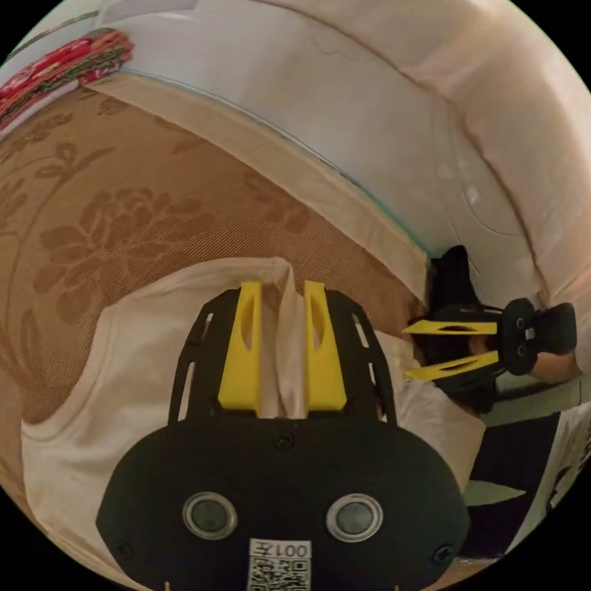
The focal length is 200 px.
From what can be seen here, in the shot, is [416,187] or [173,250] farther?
[416,187]

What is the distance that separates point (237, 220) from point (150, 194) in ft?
0.44

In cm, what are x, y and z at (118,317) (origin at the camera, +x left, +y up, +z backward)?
(17.8, -2.4, -15.4)

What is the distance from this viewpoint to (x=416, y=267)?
17.24 inches

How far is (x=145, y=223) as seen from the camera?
20.0cm

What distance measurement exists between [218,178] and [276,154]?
0.16m

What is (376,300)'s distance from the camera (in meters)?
0.33

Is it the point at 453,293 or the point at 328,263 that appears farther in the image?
the point at 453,293

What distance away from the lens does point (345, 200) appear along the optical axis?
39.2 centimetres

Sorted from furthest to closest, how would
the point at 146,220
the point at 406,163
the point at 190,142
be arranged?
the point at 406,163 > the point at 190,142 > the point at 146,220

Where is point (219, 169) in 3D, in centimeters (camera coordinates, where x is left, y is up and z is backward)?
(12.5, 20.7, -27.7)

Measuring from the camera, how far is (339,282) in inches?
11.97

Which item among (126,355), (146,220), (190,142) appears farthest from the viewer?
(190,142)

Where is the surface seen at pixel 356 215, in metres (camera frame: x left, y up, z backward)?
(-0.129, 0.165, -0.390)

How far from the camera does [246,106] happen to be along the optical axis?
36.1 centimetres

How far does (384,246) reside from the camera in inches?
15.68

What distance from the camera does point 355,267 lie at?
33.2 centimetres

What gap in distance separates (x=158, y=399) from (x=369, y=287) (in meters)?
0.33

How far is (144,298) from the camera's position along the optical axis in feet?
0.57

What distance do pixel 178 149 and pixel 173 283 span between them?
0.25 metres

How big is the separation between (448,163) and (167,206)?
0.54 m

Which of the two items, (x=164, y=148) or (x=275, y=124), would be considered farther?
(x=275, y=124)

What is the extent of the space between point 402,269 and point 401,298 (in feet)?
0.25
